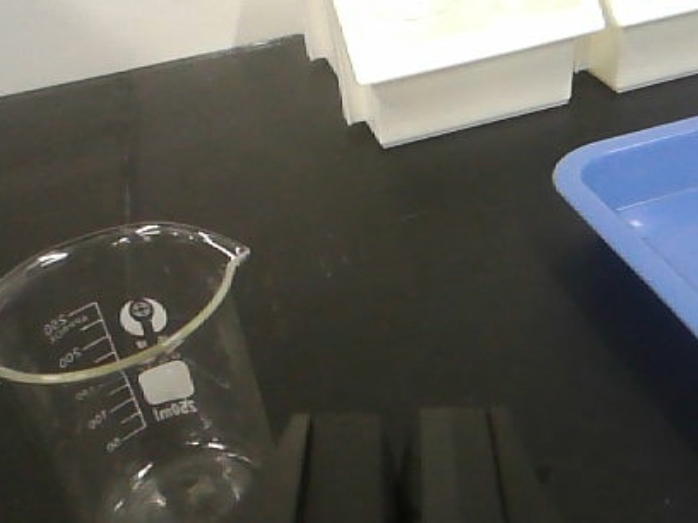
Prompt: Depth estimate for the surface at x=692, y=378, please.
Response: Roughly 12.9 inches

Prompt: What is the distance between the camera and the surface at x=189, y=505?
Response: Roughly 11.1 inches

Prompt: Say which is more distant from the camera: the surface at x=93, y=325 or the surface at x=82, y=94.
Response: The surface at x=82, y=94

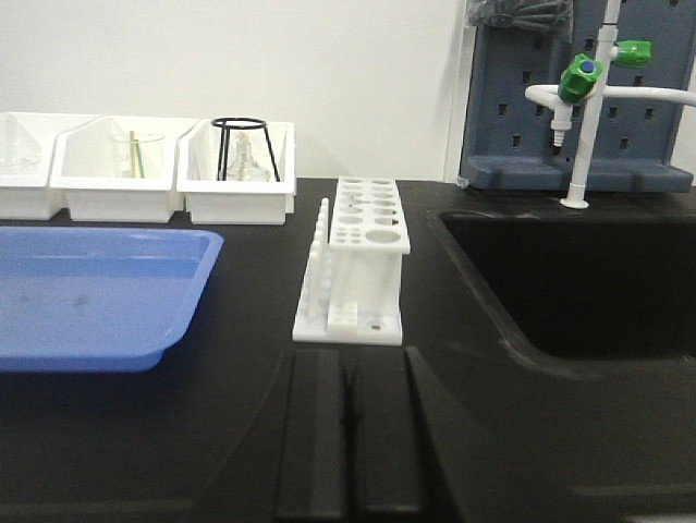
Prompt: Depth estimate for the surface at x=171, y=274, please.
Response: Roughly 23.7 inches

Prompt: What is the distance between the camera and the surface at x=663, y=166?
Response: Roughly 39.2 inches

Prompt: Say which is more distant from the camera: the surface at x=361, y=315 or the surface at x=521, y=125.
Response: The surface at x=521, y=125

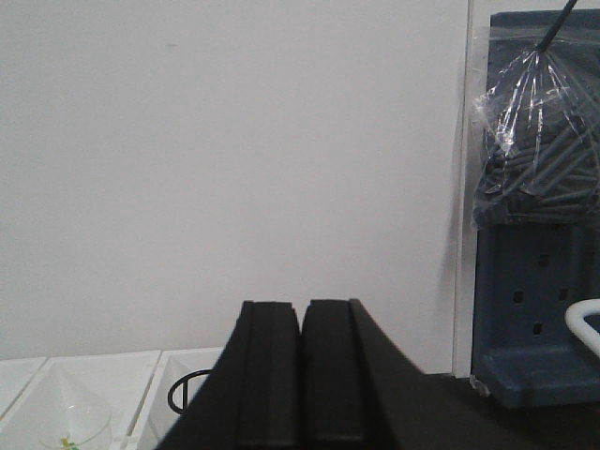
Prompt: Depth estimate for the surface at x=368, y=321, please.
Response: Roughly 4.1 inches

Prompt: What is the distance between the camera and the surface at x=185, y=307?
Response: Roughly 28.3 inches

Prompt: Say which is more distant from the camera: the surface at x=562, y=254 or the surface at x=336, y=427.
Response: The surface at x=562, y=254

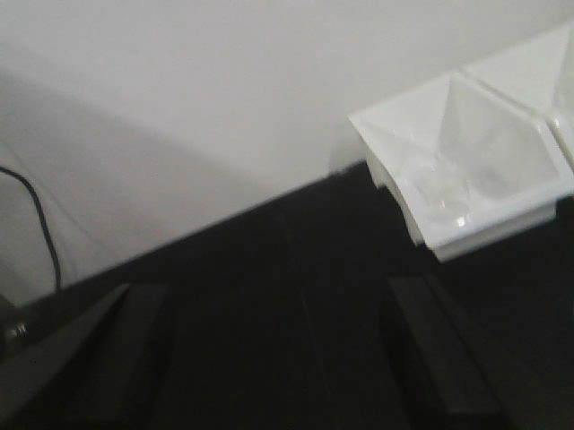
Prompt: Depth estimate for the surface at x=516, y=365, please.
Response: Roughly 3.2 inches

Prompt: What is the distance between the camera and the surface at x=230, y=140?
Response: Roughly 27.0 inches

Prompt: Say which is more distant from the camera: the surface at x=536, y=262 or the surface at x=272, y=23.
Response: The surface at x=272, y=23

